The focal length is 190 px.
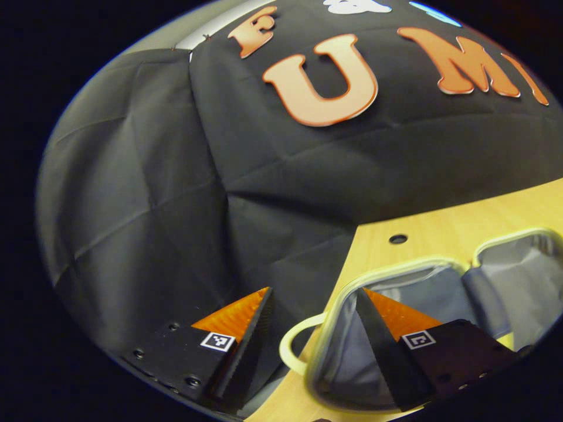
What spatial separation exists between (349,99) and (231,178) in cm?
52.9

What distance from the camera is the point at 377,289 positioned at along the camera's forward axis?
268 millimetres

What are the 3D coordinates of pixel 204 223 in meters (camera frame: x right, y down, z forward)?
(-0.295, 0.052, 0.678)

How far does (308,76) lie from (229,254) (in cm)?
76.1

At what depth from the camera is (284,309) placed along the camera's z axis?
0.725 m

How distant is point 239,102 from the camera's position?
0.548 meters

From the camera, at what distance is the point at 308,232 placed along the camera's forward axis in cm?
70.6

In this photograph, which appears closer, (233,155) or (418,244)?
(418,244)

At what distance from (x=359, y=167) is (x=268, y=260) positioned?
52.1 cm

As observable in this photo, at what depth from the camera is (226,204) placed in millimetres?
757

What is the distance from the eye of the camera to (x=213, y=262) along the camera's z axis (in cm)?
65.9

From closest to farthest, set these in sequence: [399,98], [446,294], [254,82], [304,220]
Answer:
1. [446,294]
2. [399,98]
3. [254,82]
4. [304,220]

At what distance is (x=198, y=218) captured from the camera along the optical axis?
663 millimetres

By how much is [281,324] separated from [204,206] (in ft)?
2.220

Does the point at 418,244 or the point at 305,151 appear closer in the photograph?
the point at 418,244

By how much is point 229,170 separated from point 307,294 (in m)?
0.653

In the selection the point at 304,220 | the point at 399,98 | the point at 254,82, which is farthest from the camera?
the point at 304,220

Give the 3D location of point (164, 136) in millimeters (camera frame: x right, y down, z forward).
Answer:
(-486, -334, 592)

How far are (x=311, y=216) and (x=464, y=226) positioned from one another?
0.526 metres

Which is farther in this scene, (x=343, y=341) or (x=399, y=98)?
(x=399, y=98)

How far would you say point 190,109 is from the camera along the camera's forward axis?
0.635 meters

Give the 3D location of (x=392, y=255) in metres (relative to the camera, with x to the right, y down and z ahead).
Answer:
(0.275, 0.130, 0.398)

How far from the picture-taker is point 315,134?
513mm
